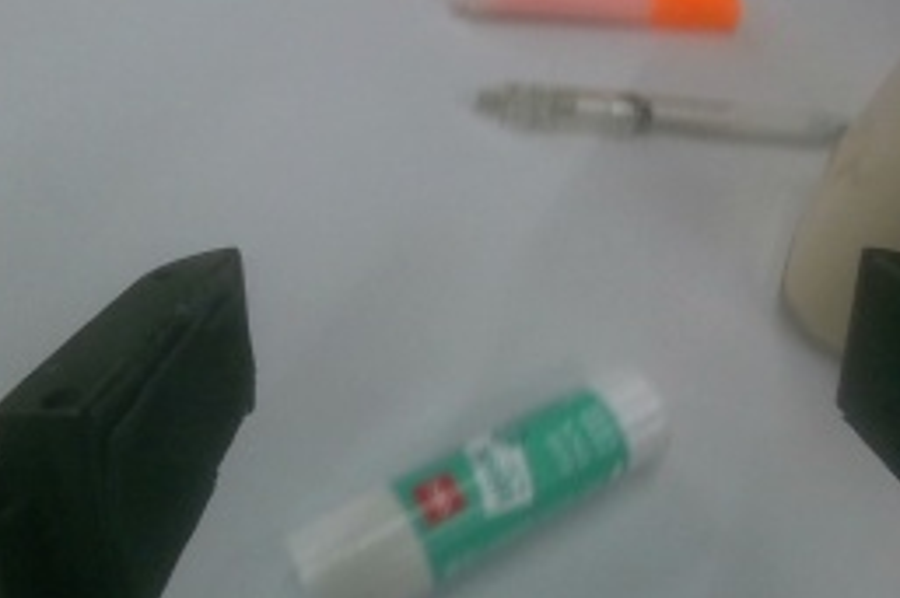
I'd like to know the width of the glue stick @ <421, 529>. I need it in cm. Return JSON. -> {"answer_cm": 2.3}
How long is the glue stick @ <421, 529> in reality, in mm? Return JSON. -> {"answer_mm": 95}
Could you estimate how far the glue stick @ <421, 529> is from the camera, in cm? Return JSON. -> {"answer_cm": 16.8}
